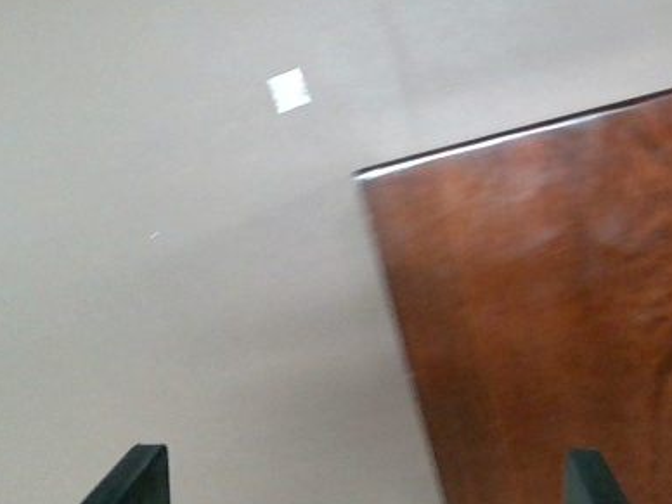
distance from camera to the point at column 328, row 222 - 22.2 inches
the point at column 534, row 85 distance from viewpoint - 20.7 inches
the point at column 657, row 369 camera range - 13.5 inches
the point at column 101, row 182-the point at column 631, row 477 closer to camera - the point at column 631, row 477
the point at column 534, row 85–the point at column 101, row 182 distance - 14.5 inches
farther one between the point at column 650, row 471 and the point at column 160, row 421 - the point at column 160, row 421
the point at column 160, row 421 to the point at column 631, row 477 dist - 15.8 inches
